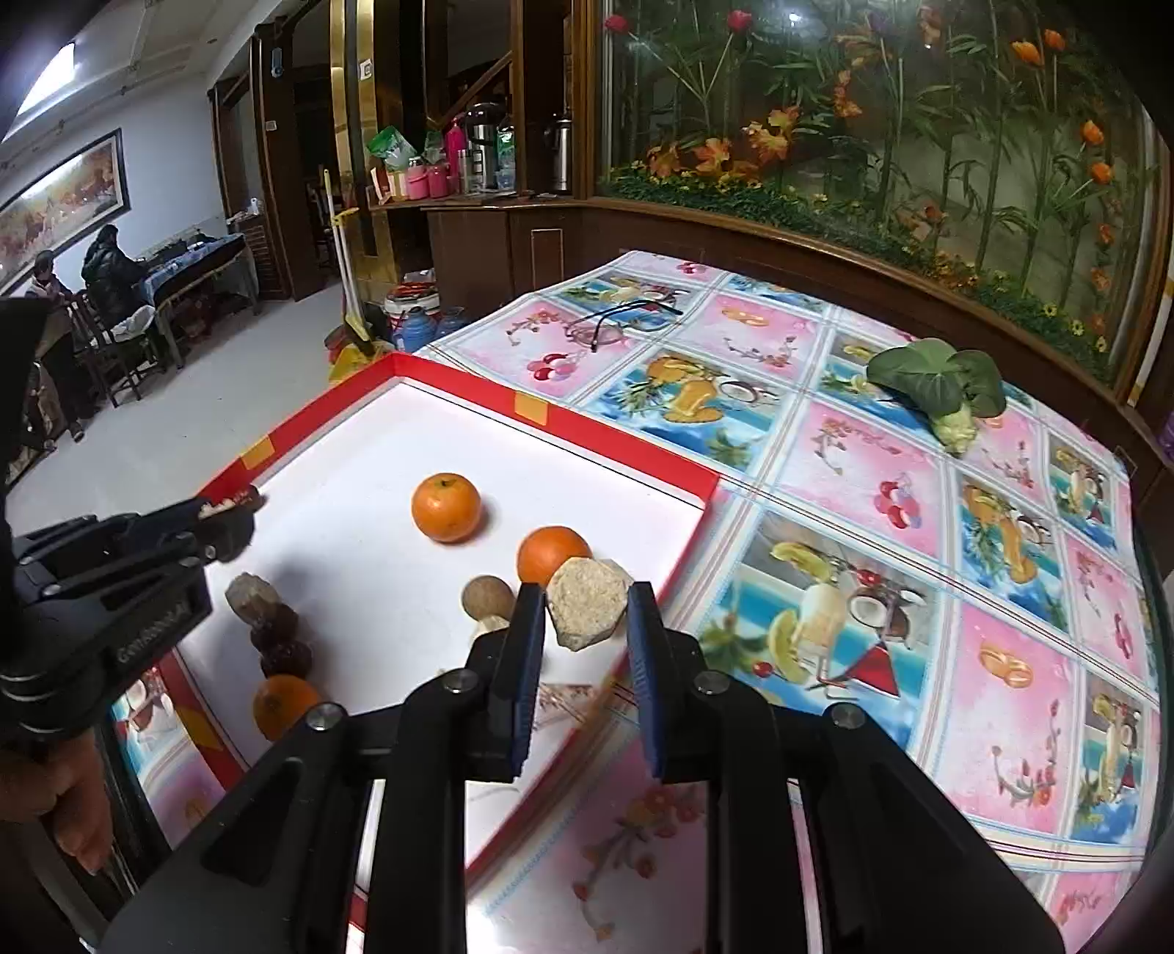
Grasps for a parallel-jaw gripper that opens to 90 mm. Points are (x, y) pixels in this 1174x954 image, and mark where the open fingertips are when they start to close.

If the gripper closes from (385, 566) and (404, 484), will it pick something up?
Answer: No

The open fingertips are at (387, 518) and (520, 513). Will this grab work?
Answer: Yes

